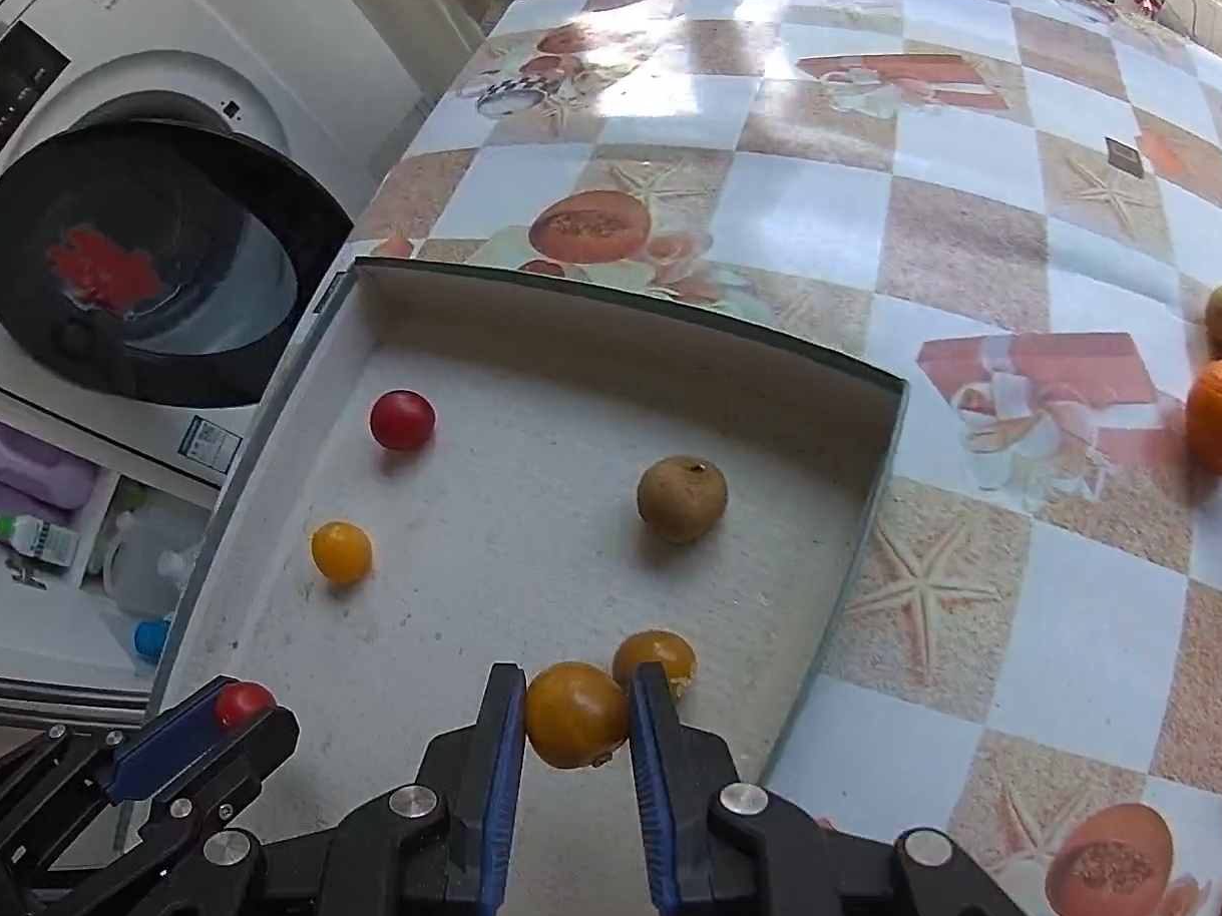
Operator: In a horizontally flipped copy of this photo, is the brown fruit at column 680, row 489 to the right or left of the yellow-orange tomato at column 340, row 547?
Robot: left
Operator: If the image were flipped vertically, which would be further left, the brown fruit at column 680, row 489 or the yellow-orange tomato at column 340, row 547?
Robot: the yellow-orange tomato
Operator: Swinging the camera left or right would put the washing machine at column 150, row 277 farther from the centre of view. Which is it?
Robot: right
